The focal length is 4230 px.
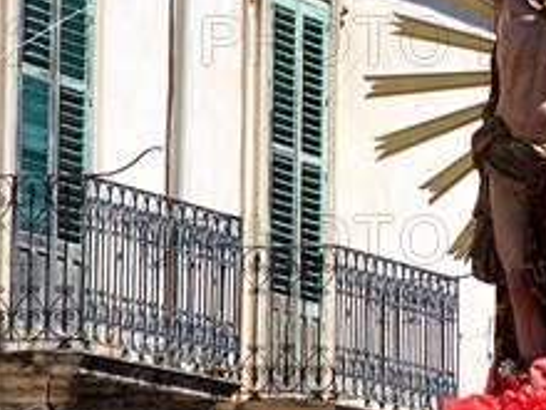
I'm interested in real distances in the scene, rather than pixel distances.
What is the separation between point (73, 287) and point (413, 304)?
12.4 feet

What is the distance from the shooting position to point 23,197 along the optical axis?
20.3 m

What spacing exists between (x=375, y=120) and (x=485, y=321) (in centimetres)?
186

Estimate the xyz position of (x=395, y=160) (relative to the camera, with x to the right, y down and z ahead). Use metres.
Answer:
(0.71, -0.26, 24.45)

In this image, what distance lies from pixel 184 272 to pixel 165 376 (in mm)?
793

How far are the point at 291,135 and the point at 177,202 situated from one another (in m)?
2.46

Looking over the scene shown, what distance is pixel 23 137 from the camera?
2072 centimetres

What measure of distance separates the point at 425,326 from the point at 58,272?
3970 mm

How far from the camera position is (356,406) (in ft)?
74.9

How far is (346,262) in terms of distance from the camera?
920 inches

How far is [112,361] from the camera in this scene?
20.2 m

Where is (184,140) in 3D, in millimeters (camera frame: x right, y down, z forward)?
(-463, -340, 22289)

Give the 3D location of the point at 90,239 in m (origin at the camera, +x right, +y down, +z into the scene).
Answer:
(-0.89, 0.17, 20.58)

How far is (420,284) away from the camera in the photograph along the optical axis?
2375 cm

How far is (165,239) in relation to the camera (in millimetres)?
21210

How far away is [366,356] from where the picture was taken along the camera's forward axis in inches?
913

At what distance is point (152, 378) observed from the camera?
20.6 m

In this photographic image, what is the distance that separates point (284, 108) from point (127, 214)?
2.82m
